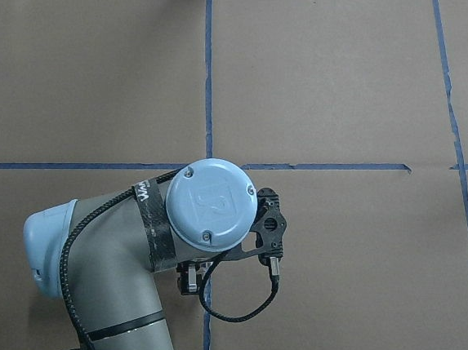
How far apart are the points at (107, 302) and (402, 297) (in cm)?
51.7
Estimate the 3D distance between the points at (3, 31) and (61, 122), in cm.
20.9
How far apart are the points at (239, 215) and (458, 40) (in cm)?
74.1
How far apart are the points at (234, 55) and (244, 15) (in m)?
0.086
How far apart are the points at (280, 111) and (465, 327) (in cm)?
43.5
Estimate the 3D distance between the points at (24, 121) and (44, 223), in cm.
53.0
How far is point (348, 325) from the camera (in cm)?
81.2
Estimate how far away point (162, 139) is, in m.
0.914
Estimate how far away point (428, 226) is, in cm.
86.4
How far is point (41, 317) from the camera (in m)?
0.815
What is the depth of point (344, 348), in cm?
79.6
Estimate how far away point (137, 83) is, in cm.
94.8
